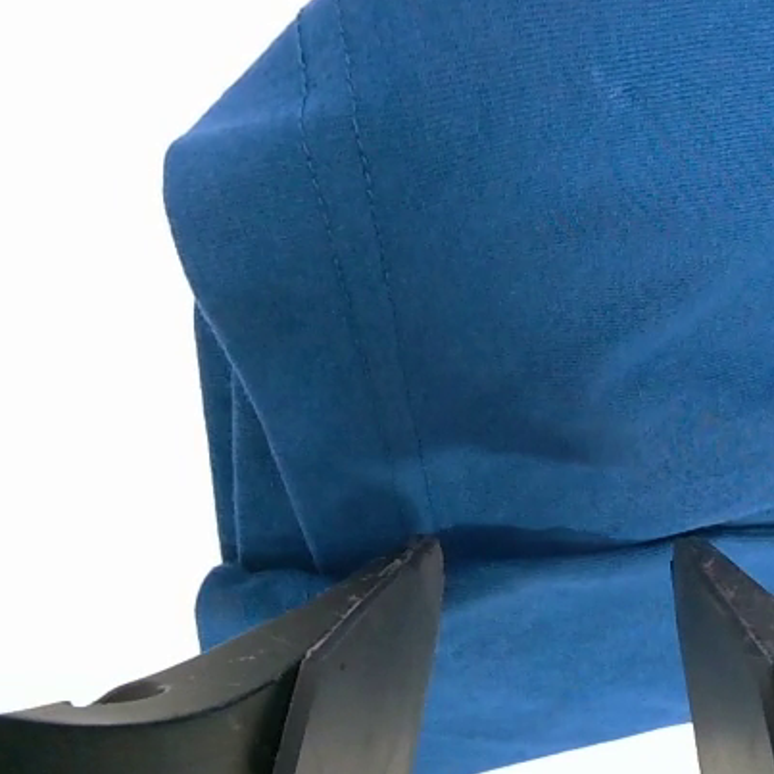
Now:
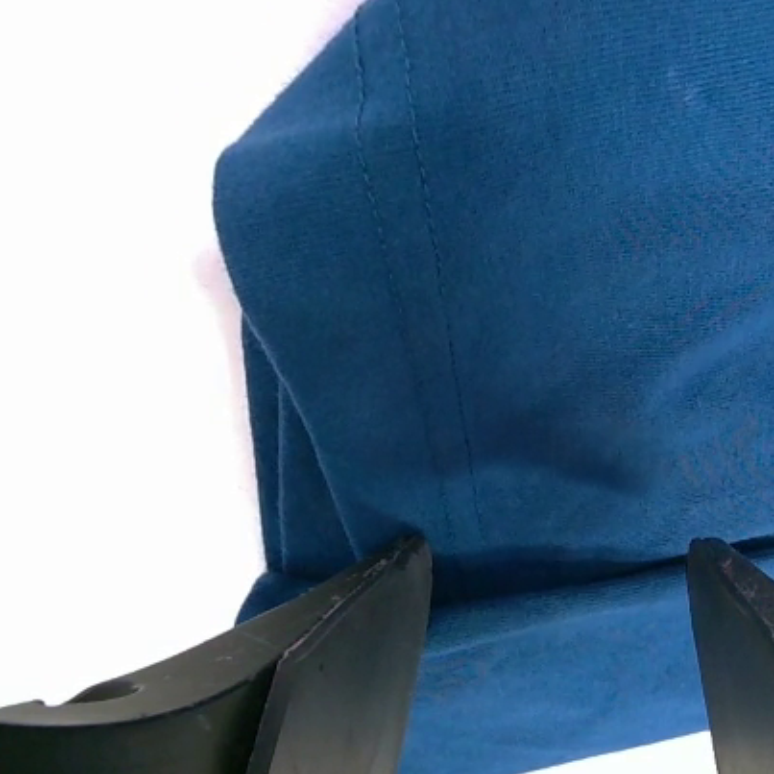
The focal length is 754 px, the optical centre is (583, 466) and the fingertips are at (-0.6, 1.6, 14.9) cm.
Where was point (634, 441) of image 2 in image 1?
[581, 428]
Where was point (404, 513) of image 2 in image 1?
[357, 501]
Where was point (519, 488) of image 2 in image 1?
[470, 475]
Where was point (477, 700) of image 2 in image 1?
[436, 688]
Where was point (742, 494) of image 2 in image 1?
[688, 482]
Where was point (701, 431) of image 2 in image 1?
[646, 419]
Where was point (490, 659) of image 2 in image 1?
[450, 646]
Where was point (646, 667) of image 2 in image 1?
[604, 655]
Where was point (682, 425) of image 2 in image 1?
[627, 413]
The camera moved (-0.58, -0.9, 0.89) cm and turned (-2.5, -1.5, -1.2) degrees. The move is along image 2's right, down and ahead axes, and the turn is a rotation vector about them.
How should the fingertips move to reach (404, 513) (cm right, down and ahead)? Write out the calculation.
In image 1: (357, 501)
Lens distortion: small
With the camera's turn undone = (357, 501) rotated by (2.5, 1.5, 1.2) degrees = (378, 463)
Shift in y = 463 − 513 = -50 px
Pixels from centre = 463 − 466 = -3 px
Depth = (focal length × move down − pixels from centre × move ahead) / shift = (754 × (-0.9) − (-3) × 0.89) / (-50) = (-678.6 − (-2.67)) / (-50) = -675.93 / (-50) = 13.5 cm
Right of the camera = (x − centre x) × depth / focal length = (404 − 583) × 13.5 / 754 = -3.2 cm
Down from the camera = (y − centre y) × depth / focal length = (513 − 466) × 13.5 / 754 = 0.8 cm
Offset = (right, down, depth) − fingertips = (-3.2, 0.8, 13.5) − (-0.6, 1.6, 14.9) = (-2.6, -0.8, -1.4) cm
Between the fingers? maybe
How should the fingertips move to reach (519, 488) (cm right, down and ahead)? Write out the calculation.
In image 1: (470, 475)
Lens distortion: small
With the camera's turn undone = (470, 475) rotated by (2.5, 1.5, 1.2) degrees = (490, 440)
Shift in y = 440 − 488 = -48 px
Pixels from centre = 440 − 466 = -26 px
Depth = (focal length × move down − pixels from centre × move ahead) / shift = (754 × (-0.9) − (-26) × 0.89) / (-48) = (-678.6 − (-23.14)) / (-48) = -655.46 / (-48) = 13.7 cm
Right of the camera = (x − centre x) × depth / focal length = (519 − 583) × 13.7 / 754 = -1.2 cm
Down from the camera = (y − centre y) × depth / focal length = (488 − 466) × 13.7 / 754 = 0.4 cm
Offset = (right, down, depth) − fingertips = (-1.2, 0.4, 13.7) − (-0.6, 1.6, 14.9) = (-0.6, -1.2, -1.2) cm
Between the fingers? maybe
